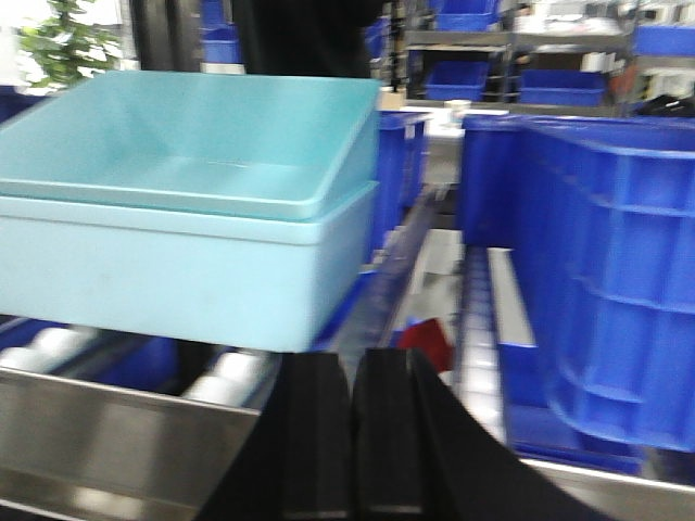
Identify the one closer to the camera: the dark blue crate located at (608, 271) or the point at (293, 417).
point at (293, 417)
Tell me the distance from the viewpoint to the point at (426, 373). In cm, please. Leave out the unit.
10.6
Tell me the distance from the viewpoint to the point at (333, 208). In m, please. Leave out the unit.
0.417
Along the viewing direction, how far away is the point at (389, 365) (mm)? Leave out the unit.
108
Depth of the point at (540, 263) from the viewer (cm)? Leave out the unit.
48.7
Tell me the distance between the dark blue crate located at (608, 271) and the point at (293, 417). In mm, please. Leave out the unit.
252
